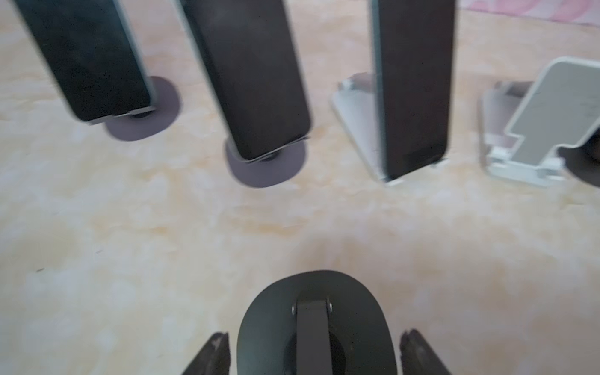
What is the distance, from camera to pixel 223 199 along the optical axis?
0.28 metres

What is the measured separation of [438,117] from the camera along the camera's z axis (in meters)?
0.25

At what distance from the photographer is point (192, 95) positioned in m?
0.33

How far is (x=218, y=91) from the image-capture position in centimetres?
20.5

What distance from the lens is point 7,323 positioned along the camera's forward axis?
232 millimetres

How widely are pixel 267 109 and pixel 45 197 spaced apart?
0.757 feet

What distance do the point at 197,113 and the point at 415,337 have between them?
0.30 m

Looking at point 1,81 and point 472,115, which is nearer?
point 472,115

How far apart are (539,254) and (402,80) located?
191 mm

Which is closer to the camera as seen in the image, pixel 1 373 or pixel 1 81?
pixel 1 373

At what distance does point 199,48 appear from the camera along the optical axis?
0.19m

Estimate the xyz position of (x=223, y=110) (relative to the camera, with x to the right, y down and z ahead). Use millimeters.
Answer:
(-55, -52, 211)

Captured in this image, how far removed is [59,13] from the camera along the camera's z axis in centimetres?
23.0

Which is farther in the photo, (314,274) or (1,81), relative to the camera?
(1,81)

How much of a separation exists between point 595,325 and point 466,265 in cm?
10.3

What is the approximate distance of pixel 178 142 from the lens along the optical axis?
0.31 meters

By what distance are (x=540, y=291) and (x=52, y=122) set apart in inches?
19.60

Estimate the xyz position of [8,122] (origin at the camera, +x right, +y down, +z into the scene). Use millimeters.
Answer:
(-312, -65, 319)

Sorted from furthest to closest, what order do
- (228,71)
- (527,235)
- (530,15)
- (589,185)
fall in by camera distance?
(530,15)
(589,185)
(527,235)
(228,71)

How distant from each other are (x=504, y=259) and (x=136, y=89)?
1.167 ft

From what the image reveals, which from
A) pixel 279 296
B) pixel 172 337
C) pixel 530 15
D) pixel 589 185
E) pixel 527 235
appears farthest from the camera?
pixel 530 15

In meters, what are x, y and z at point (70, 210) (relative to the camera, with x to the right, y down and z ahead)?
(-0.212, 0.020, 0.273)

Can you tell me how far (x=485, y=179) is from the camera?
28.2 centimetres
